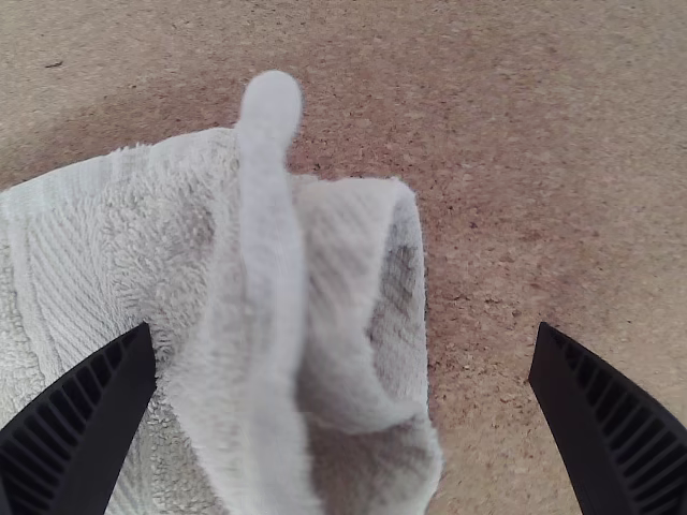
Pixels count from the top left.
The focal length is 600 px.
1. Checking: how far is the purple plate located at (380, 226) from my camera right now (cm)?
no purple plate in this image
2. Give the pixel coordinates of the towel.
(118, 246)
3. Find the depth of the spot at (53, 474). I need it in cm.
approximately 8.6 centimeters
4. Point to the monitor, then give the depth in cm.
not visible
